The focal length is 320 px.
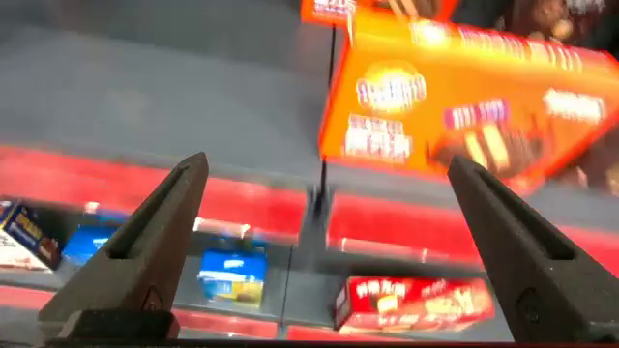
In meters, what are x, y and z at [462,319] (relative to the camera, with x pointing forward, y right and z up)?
(0.520, 0.258, -0.243)

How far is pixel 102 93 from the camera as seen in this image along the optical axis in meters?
0.267

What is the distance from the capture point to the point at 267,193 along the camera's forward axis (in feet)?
0.777

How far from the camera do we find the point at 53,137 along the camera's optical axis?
231 millimetres

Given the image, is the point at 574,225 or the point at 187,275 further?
the point at 187,275

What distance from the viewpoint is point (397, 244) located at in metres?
0.254

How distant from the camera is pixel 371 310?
0.484 m

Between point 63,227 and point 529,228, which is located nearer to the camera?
point 529,228

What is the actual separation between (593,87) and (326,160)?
17.3 cm

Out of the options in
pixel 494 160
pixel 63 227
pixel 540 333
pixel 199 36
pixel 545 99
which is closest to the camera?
pixel 540 333

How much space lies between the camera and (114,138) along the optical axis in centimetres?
23.9

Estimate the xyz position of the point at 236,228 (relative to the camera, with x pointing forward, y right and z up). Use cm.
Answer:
(25.1, -5.7, -4.4)

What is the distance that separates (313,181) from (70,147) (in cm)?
18.1

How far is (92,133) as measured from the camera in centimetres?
23.8

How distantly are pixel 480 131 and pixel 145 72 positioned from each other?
287 mm

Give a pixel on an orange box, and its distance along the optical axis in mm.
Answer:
[464,106], 203 mm

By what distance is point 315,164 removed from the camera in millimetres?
249

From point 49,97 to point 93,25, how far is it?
0.115 meters
